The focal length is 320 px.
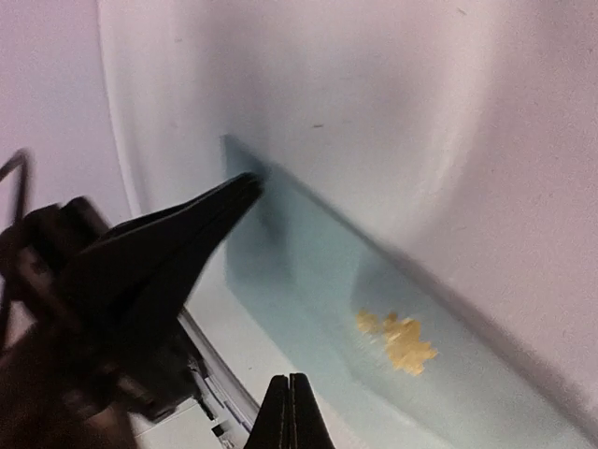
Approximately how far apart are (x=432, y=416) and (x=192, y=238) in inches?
4.55

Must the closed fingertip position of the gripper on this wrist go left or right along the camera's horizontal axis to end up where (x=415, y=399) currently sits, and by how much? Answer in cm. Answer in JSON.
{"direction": "right", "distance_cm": 4.9}

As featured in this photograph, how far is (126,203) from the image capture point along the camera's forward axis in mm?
529

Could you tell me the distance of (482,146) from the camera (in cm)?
6.1

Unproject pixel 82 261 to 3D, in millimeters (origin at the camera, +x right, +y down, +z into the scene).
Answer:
(-73, 13, 95)

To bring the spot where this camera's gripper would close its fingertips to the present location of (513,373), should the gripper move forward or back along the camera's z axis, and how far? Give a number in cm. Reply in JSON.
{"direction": "back", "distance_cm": 2.4}

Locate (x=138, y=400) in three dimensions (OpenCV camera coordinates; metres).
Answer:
(-0.062, 0.071, 0.107)

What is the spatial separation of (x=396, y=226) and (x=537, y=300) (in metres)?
0.045

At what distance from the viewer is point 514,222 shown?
6.1cm

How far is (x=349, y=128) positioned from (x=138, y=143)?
29.9 cm

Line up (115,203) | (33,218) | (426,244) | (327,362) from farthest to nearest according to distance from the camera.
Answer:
1. (115,203)
2. (327,362)
3. (33,218)
4. (426,244)

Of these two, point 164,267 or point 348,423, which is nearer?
point 164,267

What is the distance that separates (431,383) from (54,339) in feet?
0.451

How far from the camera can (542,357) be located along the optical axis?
2.41 inches

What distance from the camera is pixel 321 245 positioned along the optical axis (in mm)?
120

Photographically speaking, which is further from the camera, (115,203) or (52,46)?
(115,203)

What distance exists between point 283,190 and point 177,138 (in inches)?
4.72

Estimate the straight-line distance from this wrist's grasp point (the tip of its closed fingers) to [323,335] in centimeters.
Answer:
5.2

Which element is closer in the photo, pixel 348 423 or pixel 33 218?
pixel 33 218

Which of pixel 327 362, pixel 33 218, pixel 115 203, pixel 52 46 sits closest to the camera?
pixel 33 218

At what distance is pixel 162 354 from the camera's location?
113 millimetres

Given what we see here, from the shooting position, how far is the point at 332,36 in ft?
0.267

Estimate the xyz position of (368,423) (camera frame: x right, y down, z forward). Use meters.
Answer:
(0.039, 0.102, 0.141)

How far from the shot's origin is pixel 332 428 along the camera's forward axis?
7.21 inches

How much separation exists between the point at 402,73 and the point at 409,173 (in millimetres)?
26

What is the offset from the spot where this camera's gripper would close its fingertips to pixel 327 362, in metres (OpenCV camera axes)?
(0.018, 0.016, 0.057)

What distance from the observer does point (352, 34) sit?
7.6cm
